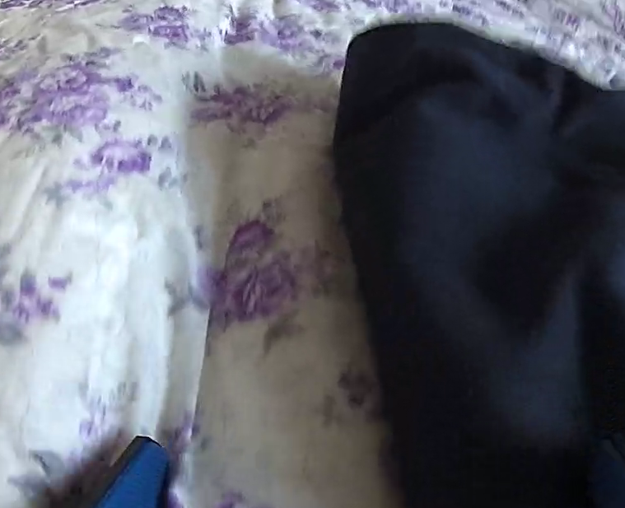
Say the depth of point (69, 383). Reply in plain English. Point (69, 383) has a depth from the camera of 10.0cm.
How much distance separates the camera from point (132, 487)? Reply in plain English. Point (132, 487) appears at a camera distance of 8.7cm.
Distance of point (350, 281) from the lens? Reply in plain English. In this image, the depth of point (350, 281) is roughly 15.1cm.
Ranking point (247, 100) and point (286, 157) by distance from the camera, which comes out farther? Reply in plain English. Out of point (247, 100) and point (286, 157), the one further from the camera is point (247, 100).
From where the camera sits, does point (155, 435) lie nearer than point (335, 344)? yep
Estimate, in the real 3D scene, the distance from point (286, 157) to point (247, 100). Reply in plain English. The Euclidean distance from point (286, 157) to point (247, 100) measures 4.9cm.
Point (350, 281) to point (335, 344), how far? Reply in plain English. The real-world distance between point (350, 281) and point (335, 344) is approximately 2.4cm.
